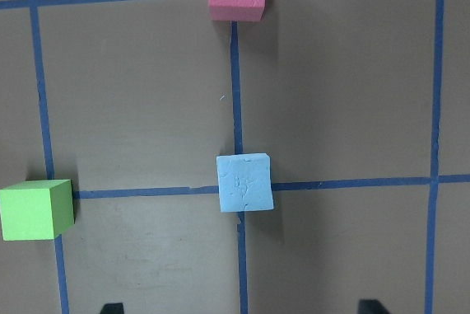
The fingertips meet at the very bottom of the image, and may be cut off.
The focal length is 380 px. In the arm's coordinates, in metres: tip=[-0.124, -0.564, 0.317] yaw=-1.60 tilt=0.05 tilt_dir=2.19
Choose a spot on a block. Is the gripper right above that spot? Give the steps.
Block: at (35, 208)
Where the gripper would land: (230, 191)
Gap right in the picture ≈ -0.221 m
Gap up in the picture ≈ -0.018 m
Picture right, in the arm's axes = (cos(yaw), sin(yaw)) = (cos(-1.60), sin(-1.60)) = (-0.029, -1.000)
Picture up, in the arm's axes = (-sin(yaw), cos(yaw)) = (1.000, -0.029)
Move = gap right × picture right + gap up × picture up = -0.221 × (-0.029, -1.000) + (-0.018) × (1.000, -0.029) = (-0.012, 0.222) m
Target = tip + move = (-0.124, -0.564) + (-0.012, 0.222) = (-0.136, -0.342) m
Length of the move = √((-0.012)² + 0.222²) = 0.222 m
Lined up (within 0.02 m)? 0.222 ≥ 0.02, so no
